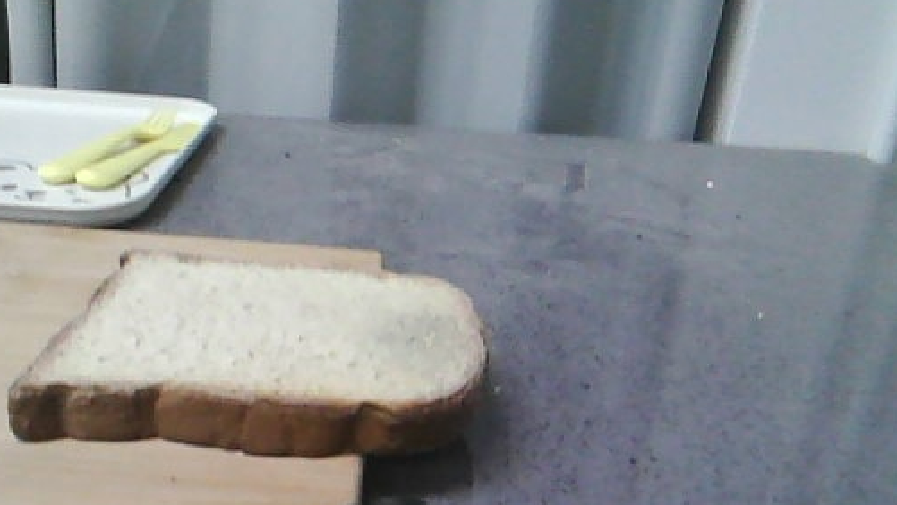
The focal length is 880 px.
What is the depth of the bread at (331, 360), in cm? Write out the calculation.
Real span ≈ 13.6 cm
Endpoints: (50, 343), (484, 370)
Apparent span = √((484 - 50)² + (370 - 343)²) = 435 px
Depth = focal length × real span / apparent span = 880 × 13.6 / 435 = 27.5 cm
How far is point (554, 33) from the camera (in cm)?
71.2
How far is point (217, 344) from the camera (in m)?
0.284
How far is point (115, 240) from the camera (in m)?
0.402
